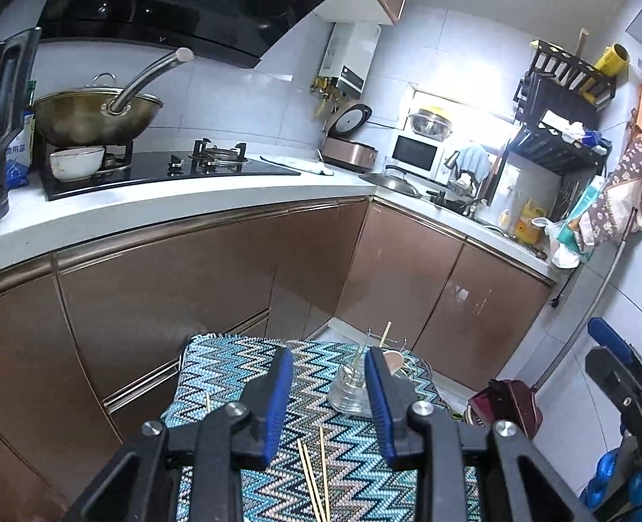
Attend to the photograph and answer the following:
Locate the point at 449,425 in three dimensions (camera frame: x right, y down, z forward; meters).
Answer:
(0.035, 0.045, 0.063)

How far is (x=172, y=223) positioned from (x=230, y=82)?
2.781 ft

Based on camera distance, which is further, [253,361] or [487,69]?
[487,69]

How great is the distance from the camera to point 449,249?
109.0 centimetres

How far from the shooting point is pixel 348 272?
1.364 meters

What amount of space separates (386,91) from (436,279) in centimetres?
124.2

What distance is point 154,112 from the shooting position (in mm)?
475

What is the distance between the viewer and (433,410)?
0.070 metres

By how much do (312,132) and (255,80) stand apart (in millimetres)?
566

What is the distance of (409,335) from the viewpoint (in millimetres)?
1277

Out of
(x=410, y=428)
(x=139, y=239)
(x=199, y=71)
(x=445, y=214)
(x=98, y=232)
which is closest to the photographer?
(x=410, y=428)

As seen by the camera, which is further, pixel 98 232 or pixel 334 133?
pixel 334 133

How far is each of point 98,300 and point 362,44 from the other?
169.9 cm

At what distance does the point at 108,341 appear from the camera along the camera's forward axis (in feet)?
1.245

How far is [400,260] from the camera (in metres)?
1.216

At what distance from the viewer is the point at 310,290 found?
106.7 centimetres

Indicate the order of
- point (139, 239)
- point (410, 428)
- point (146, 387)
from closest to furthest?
point (410, 428)
point (139, 239)
point (146, 387)

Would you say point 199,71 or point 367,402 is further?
point 199,71

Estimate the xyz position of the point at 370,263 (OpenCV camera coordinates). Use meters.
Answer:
(0.228, 0.010, 1.292)

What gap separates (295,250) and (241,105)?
72.4 centimetres

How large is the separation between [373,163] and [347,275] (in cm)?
68.9

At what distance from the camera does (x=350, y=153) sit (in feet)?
4.909

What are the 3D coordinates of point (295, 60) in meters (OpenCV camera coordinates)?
(-0.133, -1.016, 1.156)
